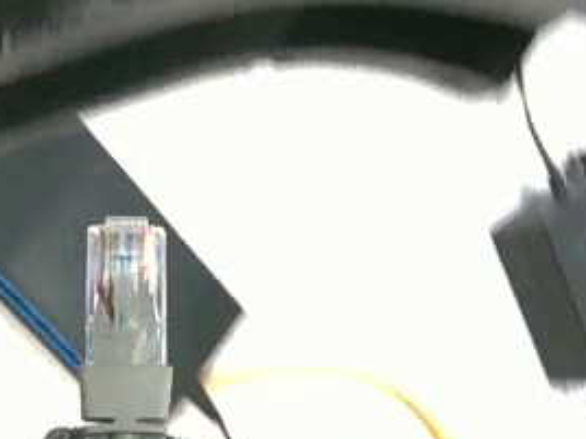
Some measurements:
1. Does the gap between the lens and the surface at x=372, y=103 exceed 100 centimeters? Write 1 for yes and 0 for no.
0
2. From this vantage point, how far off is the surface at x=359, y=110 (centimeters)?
49.6
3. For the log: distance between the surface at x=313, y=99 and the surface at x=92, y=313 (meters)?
0.353
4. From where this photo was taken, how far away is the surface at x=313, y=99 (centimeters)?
47.5
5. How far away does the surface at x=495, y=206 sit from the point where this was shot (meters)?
0.556
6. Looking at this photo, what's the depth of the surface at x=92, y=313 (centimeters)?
13.1
